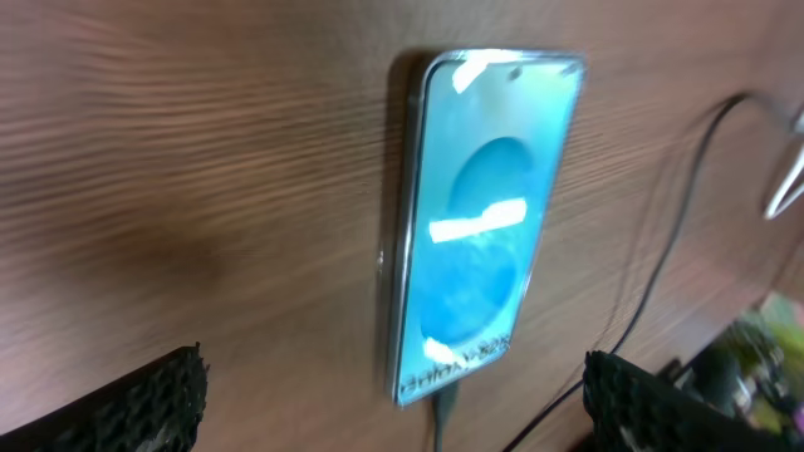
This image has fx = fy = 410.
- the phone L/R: Right.
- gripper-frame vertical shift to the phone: 0.5 cm up.
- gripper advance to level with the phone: 6.7 cm.
